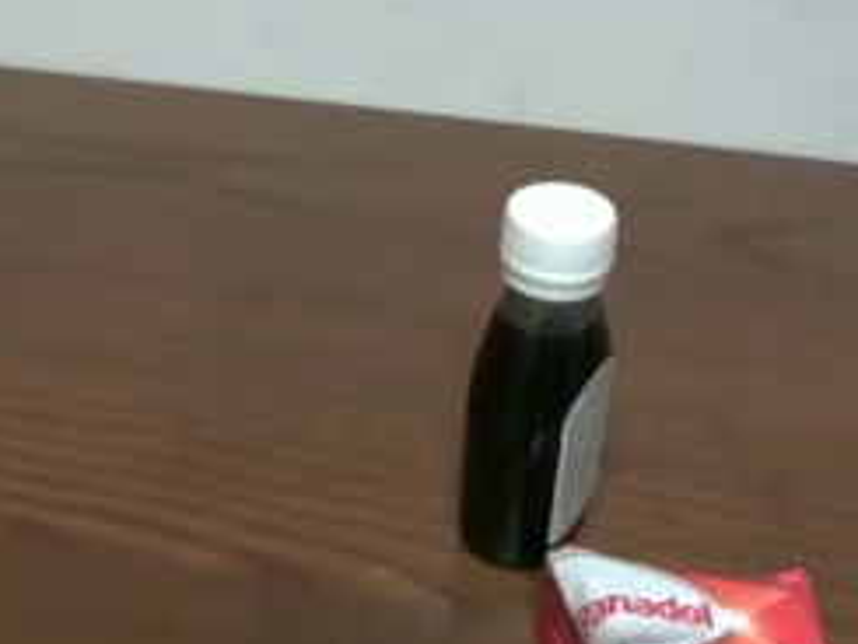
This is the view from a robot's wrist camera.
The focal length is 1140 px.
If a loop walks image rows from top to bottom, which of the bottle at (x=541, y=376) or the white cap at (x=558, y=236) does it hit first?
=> The white cap.
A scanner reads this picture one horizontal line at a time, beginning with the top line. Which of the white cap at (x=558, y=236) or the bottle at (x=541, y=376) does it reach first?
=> The white cap.
